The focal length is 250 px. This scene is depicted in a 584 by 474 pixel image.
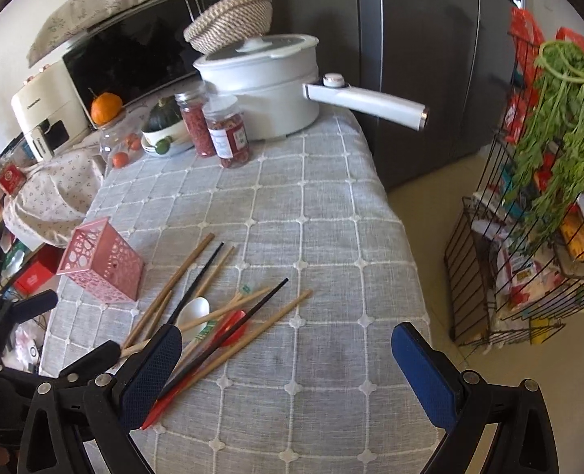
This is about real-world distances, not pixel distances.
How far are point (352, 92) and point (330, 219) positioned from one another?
0.212 meters

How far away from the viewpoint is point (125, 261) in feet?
0.909

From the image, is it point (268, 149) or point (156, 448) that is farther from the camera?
point (268, 149)

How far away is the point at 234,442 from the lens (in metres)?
0.174

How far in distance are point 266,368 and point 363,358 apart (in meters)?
0.096

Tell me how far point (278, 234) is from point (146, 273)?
0.198 m

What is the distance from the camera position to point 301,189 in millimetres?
366

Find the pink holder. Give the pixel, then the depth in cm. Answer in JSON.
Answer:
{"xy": [102, 267], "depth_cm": 22.7}

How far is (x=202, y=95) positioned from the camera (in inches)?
14.17

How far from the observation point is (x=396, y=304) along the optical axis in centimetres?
24.4

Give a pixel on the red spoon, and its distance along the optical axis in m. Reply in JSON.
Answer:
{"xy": [236, 333], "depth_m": 0.242}

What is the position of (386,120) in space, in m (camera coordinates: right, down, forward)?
(0.221, -0.277, 0.518)

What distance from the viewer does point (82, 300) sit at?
11.50 inches

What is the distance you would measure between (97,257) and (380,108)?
1.398 ft

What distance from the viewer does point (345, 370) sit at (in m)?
0.212

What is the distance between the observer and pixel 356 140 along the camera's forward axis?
0.422 metres

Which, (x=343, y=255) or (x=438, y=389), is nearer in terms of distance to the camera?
(x=438, y=389)

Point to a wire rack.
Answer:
[539,228]

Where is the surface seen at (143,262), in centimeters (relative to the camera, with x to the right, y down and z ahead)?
(-21.8, 3.4, 32.2)

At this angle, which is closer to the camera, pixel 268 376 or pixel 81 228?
pixel 268 376
